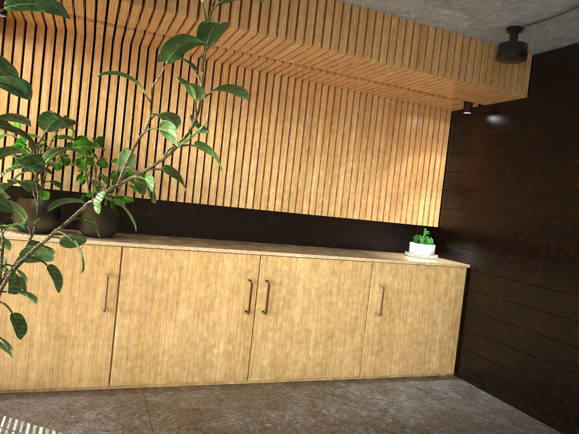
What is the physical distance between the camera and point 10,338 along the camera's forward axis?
13.0ft

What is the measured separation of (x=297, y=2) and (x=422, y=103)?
2.33 meters

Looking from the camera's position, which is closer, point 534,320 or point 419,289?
point 534,320

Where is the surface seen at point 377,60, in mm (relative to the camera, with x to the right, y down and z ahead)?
(776, -1370, 4394)

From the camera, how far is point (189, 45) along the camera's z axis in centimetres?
234

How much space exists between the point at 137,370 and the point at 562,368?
12.3 ft

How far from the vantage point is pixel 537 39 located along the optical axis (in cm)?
463

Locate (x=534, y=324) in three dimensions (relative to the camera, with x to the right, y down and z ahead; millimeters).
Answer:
(2321, 1017, 4758)

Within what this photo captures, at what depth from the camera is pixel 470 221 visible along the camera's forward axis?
5658 mm

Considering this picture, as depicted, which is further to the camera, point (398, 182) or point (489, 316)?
point (398, 182)

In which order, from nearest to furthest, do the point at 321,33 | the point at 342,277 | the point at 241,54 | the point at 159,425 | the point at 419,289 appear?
the point at 159,425, the point at 321,33, the point at 241,54, the point at 342,277, the point at 419,289

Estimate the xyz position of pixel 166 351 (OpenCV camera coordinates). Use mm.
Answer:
(-1086, 1191, 4427)

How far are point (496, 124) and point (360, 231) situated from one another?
1.91 meters

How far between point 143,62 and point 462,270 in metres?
3.98

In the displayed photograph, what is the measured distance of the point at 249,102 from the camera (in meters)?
5.20

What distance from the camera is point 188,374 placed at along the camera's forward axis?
14.8ft

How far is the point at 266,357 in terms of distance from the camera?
4.79 metres

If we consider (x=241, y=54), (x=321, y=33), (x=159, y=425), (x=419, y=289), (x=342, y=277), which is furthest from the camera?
(x=419, y=289)

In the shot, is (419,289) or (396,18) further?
(419,289)

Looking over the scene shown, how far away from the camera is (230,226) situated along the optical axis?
540 centimetres

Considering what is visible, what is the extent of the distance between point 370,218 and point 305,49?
2.29m

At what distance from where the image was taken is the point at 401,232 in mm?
6210

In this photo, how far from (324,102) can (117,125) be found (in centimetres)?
218
